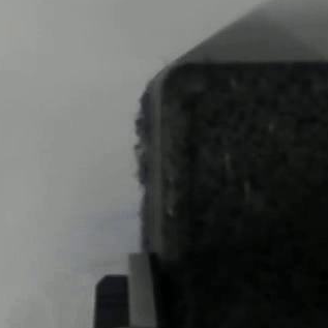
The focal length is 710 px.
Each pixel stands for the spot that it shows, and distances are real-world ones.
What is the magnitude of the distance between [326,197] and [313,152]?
0.033ft

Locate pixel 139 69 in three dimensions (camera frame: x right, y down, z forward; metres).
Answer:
(-0.007, -0.024, 0.184)

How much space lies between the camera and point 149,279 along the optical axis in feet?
0.485

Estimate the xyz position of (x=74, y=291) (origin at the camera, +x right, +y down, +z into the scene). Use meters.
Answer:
(-0.025, 0.035, 0.192)

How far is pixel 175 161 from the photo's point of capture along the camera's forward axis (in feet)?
0.488

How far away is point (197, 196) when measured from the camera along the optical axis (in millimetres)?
149

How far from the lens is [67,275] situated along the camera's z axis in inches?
7.53

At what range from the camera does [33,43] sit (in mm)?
182

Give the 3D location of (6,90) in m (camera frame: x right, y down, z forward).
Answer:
(-0.041, -0.019, 0.184)

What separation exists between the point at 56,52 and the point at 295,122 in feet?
0.221

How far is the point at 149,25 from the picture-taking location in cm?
18.3

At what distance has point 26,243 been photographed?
189 mm

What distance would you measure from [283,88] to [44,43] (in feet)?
0.217

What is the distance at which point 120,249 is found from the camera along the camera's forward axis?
0.191 metres

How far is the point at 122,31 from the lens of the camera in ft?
0.600
